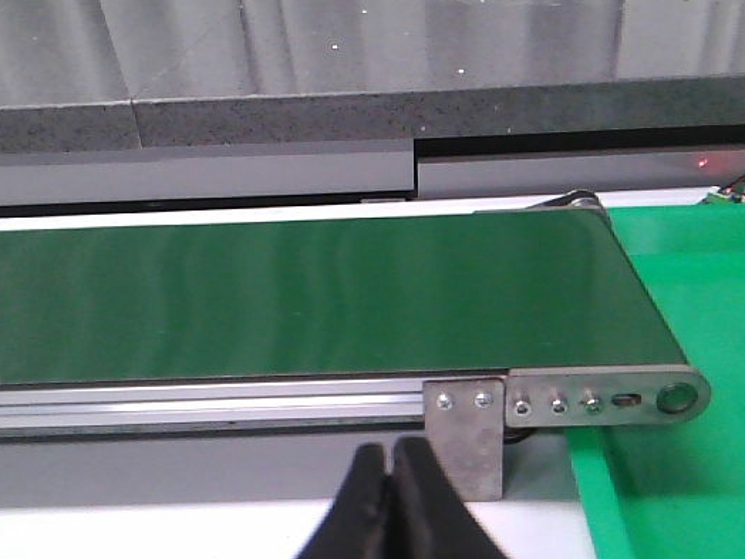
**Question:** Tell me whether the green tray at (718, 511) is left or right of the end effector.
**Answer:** right

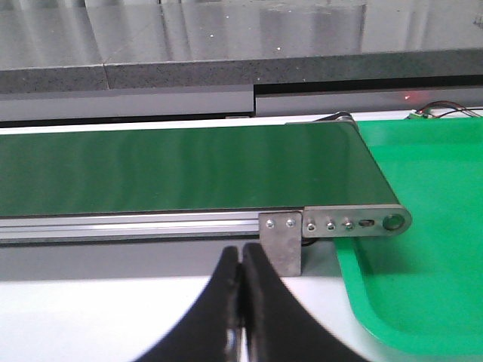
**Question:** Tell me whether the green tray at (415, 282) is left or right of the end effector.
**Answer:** right

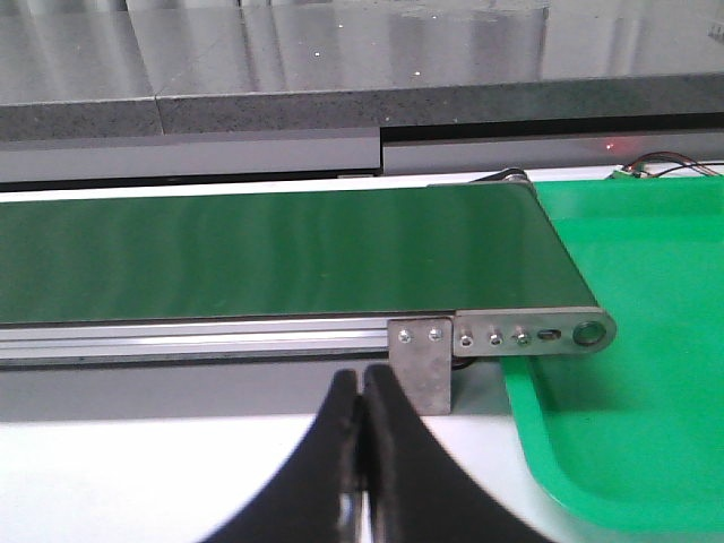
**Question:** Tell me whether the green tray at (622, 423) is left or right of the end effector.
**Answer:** right

